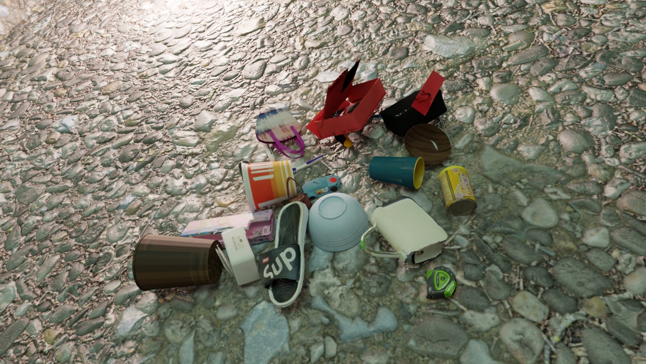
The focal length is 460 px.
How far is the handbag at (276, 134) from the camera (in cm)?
132.2
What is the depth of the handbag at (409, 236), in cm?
100.1
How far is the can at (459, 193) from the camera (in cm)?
106.1
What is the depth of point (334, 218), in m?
1.049
